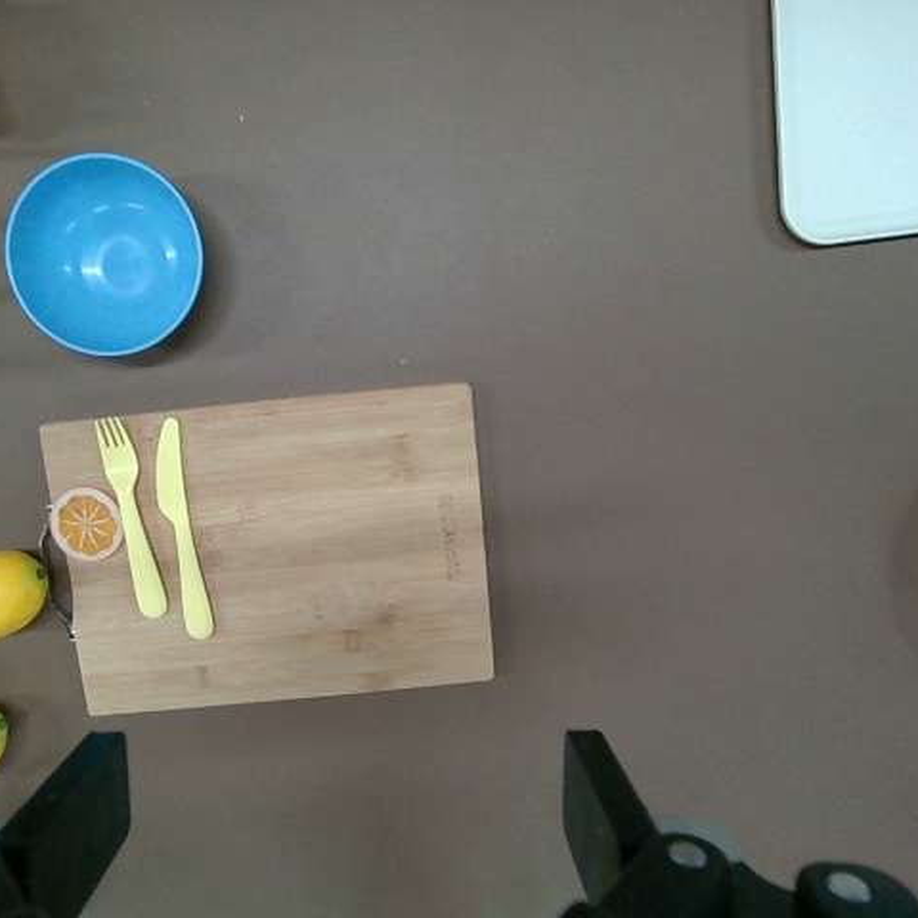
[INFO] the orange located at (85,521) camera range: 569 millimeters.
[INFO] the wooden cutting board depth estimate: 572 millimeters.
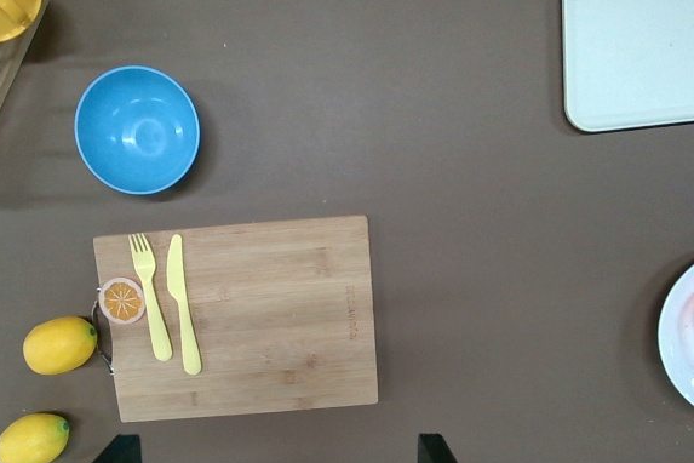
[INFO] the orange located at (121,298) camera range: 568 millimeters.
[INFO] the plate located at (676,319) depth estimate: 575 millimeters.
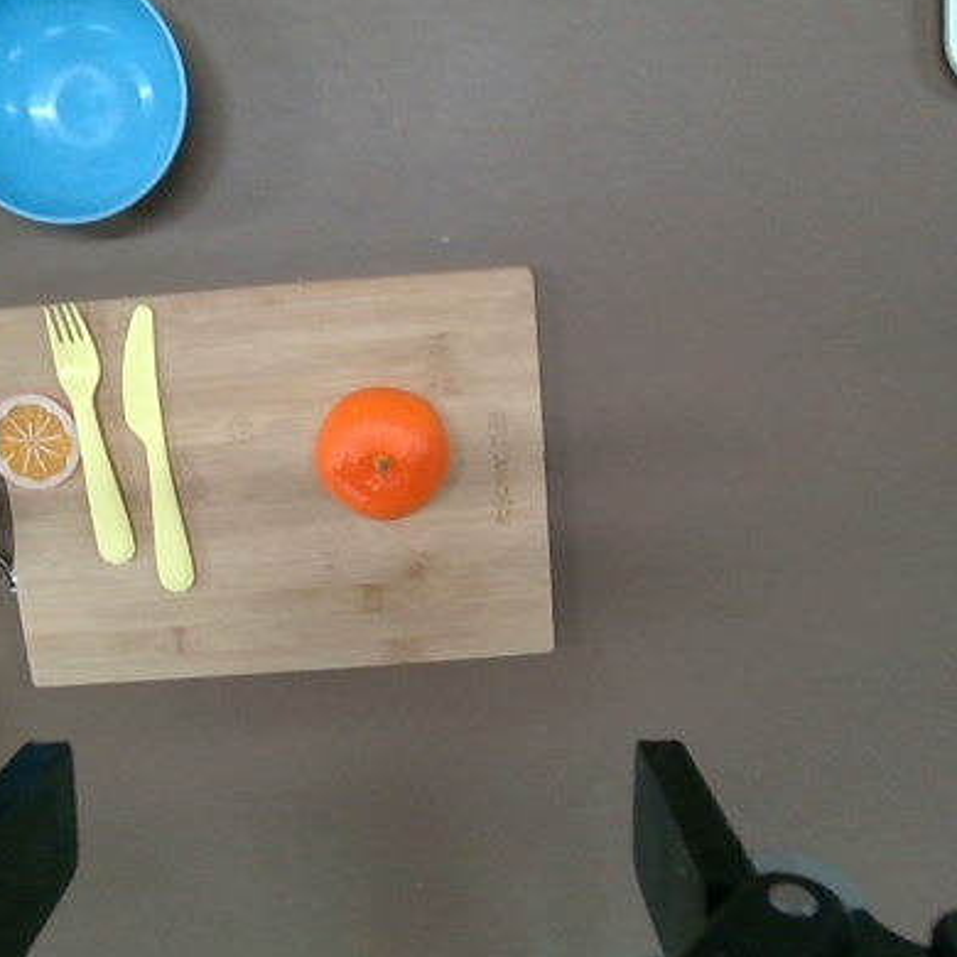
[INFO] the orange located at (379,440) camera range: 514 millimeters.
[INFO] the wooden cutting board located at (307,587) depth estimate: 586 millimeters.
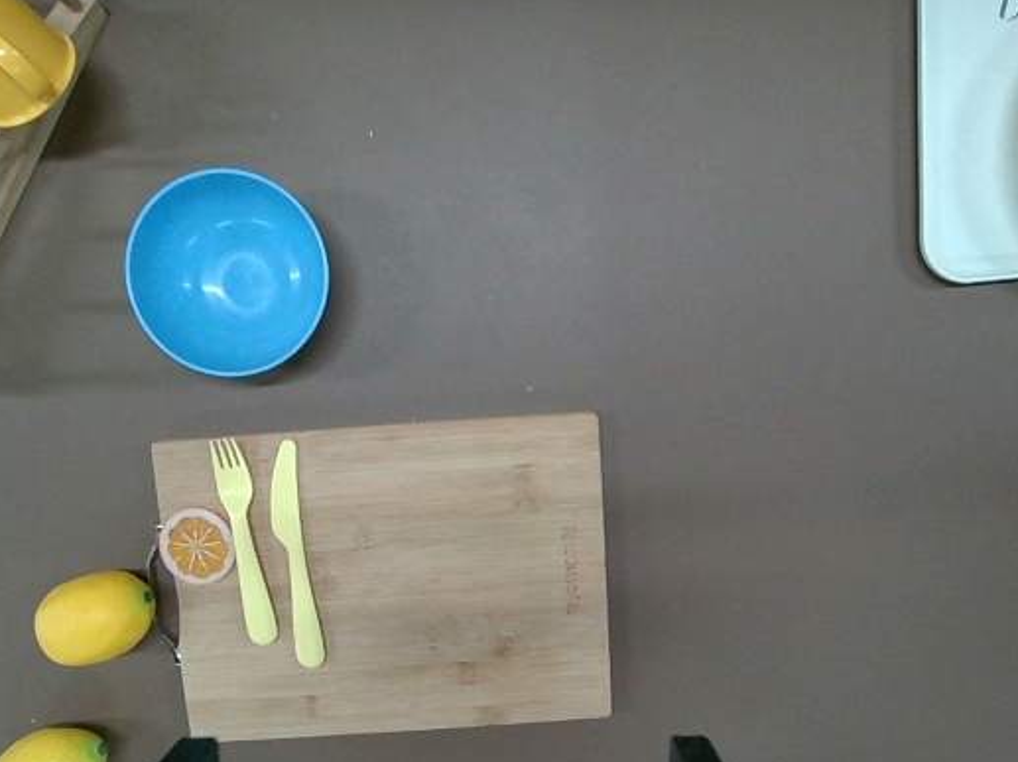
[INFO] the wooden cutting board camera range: 572 millimeters.
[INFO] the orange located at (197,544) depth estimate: 567 millimeters.
